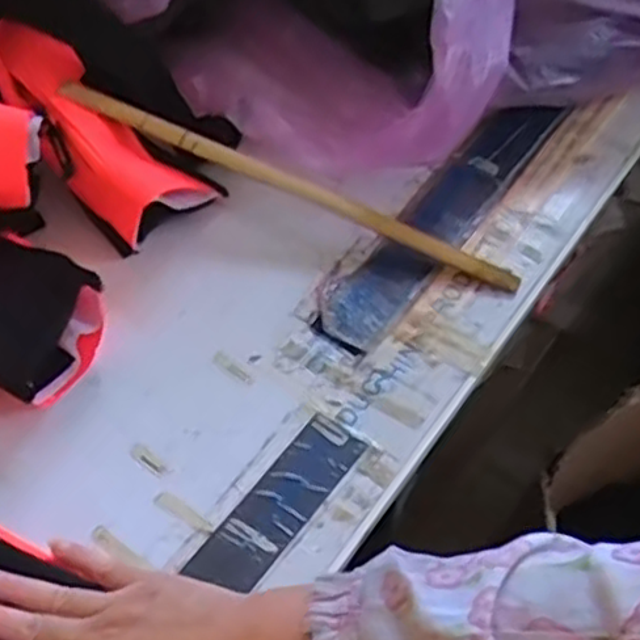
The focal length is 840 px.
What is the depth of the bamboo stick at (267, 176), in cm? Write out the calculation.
Edges: (60, 87), (520, 285)
Actual span ≈ 34.2 cm
Span in the image = sqrt((520 - 60)^2 + (285 - 87)^2) = 501 px
Depth = focal length * actual span / span in the image = 840 * 34.2 / 501 = 57.3 cm
